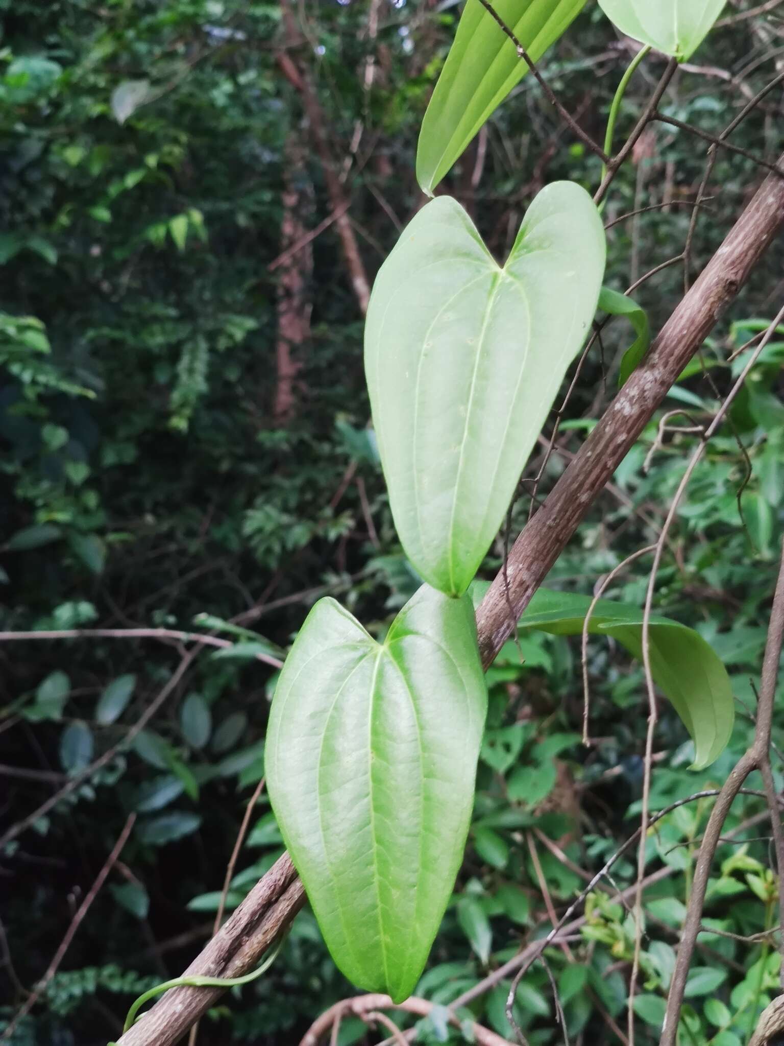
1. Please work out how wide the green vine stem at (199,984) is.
Roughly 0.3 cm.
